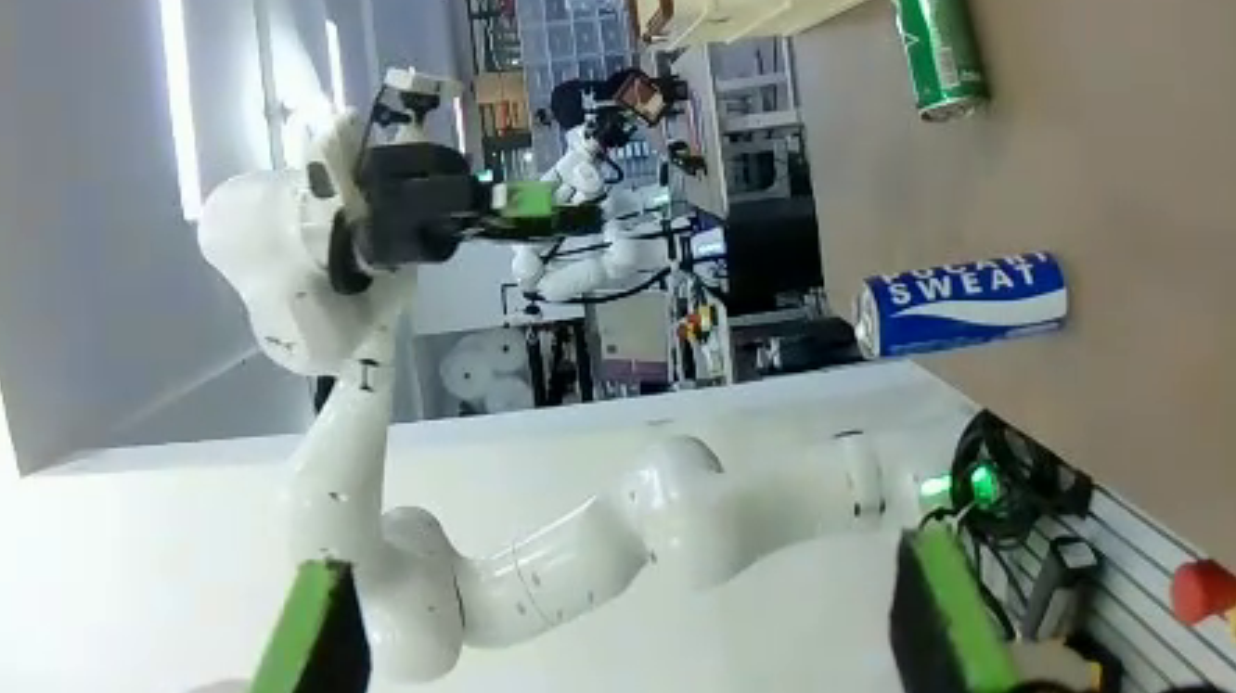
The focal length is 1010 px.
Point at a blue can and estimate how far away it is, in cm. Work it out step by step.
Position in the image: (964, 304)
Edges: (955, 267), (967, 344)
Size in pixels = √((967 − 955)² + (344 − 267)²) = 78 px
Physical size ≈ 4.6 cm
Depth = focal length × physical size / size in pixels = 1010 × 4.6 / 78 = 59.6 cm
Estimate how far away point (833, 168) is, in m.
1.087
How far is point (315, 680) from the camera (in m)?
0.106
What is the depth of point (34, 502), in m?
2.275
